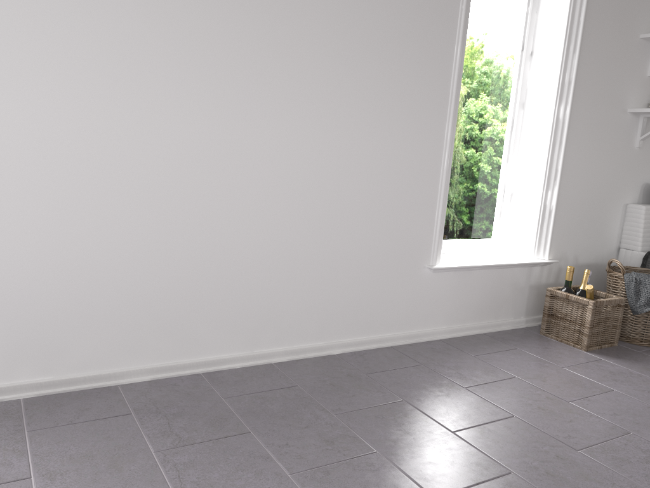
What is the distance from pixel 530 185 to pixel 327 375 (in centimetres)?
167

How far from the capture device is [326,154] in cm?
229

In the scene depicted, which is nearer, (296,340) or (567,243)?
(296,340)

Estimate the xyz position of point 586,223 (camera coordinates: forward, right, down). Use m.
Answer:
(3.26, 1.51, -0.12)

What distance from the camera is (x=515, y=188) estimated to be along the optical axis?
3.21m

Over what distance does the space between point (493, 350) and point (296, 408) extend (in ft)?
3.89

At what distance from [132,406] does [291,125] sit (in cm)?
116

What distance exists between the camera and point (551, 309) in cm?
296

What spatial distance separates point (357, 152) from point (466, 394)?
106 centimetres

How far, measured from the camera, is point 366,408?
198cm

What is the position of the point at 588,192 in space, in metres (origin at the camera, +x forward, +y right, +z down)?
(3.21, 1.50, -0.30)

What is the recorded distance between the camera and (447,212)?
3.06m

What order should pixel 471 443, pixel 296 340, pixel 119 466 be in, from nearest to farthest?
pixel 119 466, pixel 471 443, pixel 296 340

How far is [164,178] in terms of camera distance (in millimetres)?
1970

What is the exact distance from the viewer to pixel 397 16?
2.34 metres

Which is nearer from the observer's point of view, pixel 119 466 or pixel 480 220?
pixel 119 466

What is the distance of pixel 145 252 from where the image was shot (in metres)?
1.98

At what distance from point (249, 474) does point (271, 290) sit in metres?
0.86

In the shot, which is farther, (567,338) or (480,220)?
(480,220)

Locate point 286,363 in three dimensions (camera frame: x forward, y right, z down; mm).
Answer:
(2328, -159, 492)

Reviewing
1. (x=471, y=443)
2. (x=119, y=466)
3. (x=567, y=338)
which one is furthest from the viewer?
(x=567, y=338)

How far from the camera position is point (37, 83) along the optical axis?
172 cm

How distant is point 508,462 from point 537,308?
1636mm
